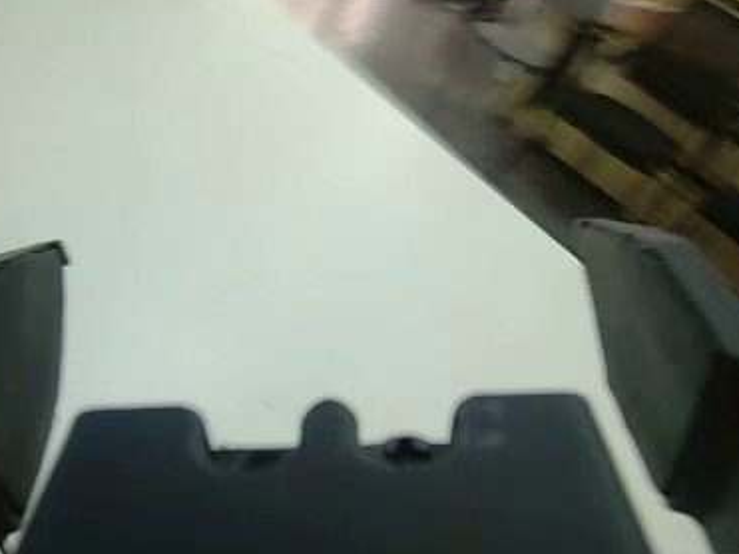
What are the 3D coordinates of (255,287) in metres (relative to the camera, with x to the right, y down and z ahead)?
(-0.078, 0.008, 0.404)

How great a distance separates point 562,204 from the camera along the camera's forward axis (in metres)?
2.490

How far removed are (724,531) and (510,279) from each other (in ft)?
1.537

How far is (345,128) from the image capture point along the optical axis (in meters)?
0.627

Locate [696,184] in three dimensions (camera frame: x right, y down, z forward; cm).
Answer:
(127.6, -36.3, 236.5)

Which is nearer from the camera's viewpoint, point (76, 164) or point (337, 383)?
point (337, 383)

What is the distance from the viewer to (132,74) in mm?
536

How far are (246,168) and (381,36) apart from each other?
2880mm

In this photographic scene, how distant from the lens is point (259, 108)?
0.588 metres

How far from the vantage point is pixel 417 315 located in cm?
45.2

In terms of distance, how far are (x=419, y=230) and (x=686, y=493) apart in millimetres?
465

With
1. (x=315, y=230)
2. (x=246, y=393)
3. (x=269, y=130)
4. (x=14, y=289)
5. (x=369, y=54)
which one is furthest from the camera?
(x=369, y=54)

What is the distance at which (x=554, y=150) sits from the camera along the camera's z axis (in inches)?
109.73

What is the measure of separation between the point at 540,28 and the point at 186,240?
9.221ft

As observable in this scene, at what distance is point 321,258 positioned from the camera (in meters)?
0.455

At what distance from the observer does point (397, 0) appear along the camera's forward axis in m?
3.731

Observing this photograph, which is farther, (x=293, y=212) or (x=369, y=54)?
(x=369, y=54)

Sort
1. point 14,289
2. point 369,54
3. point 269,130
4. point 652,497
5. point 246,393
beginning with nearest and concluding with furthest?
1. point 14,289
2. point 246,393
3. point 652,497
4. point 269,130
5. point 369,54

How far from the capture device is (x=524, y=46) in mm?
2448

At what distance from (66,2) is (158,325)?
1.406ft

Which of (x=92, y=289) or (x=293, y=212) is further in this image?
(x=293, y=212)

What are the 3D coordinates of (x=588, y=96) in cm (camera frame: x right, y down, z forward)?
(85.8, -70.9, 235.3)

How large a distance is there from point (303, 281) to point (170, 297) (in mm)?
99
